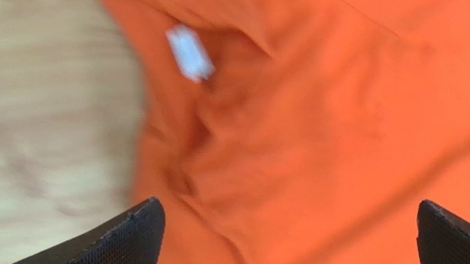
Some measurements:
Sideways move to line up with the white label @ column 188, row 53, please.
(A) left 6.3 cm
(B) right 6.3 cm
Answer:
A
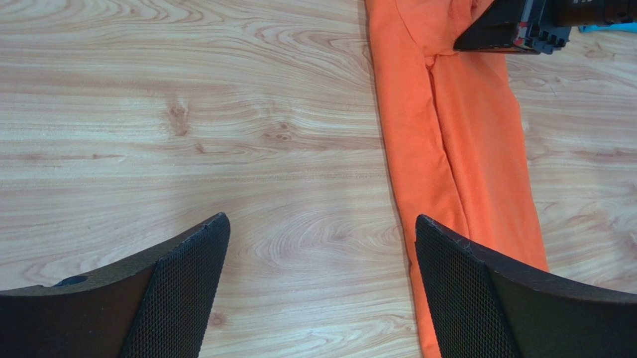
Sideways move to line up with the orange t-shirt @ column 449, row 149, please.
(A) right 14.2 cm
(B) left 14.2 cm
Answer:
A
